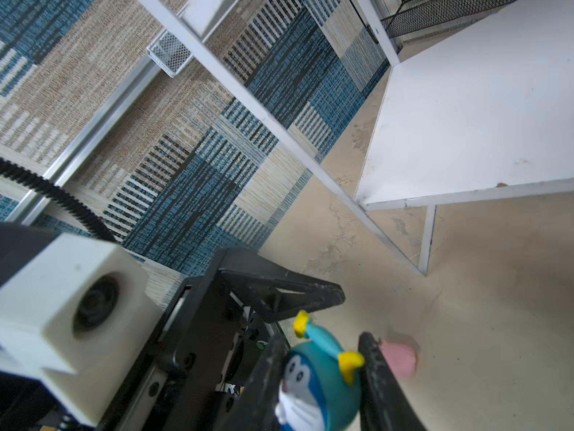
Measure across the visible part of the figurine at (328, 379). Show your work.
Physical size ≈ 2.5 cm
Edges: (284, 369), (360, 387)
Size in the image = √((360 − 284)² + (387 − 369)²) = 78 px
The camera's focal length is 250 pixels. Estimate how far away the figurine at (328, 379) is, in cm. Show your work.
Distance from the camera = focal length × physical size / size in the image = 250 × 2.5 / 78 = 8.0 cm
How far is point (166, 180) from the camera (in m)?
0.56
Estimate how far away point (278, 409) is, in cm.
7.9
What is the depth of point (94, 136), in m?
0.45
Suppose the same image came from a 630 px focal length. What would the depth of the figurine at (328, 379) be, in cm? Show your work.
Distance from the camera = focal length × physical size / size in the image = 630 × 2.5 / 78 = 20.2 cm
